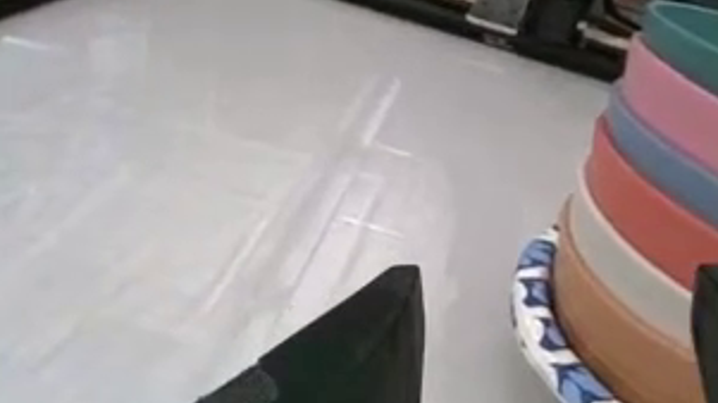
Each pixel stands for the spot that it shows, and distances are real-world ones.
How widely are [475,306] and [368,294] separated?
290mm

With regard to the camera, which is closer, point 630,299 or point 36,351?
point 630,299

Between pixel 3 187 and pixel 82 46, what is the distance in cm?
18.5

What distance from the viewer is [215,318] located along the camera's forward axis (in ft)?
1.118

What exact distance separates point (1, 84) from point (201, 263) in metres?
0.197

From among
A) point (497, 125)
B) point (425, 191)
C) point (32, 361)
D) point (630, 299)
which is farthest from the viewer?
point (497, 125)

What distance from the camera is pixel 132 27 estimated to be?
0.592 meters

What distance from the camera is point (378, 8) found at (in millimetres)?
758

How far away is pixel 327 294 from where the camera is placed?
36.8 cm

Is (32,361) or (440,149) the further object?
(440,149)

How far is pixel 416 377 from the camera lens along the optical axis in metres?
0.098

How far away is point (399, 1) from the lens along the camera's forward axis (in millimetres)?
760

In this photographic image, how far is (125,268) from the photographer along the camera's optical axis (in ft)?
1.177

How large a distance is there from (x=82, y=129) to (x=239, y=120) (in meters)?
0.092

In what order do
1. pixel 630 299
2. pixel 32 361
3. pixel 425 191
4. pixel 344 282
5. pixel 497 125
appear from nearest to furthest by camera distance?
pixel 630 299 → pixel 32 361 → pixel 344 282 → pixel 425 191 → pixel 497 125

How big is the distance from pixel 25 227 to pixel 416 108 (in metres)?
0.288

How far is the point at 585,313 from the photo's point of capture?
260 mm

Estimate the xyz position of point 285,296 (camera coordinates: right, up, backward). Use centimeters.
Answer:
(-3.1, -4.3, -36.1)

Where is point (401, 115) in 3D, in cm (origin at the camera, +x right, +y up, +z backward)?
(3.3, 6.2, -55.5)

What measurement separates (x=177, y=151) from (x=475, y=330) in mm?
200

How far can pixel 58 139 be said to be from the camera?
1.447ft

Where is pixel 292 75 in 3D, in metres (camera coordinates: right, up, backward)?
(-0.046, 0.093, -0.579)

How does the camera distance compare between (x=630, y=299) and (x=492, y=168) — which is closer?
(x=630, y=299)
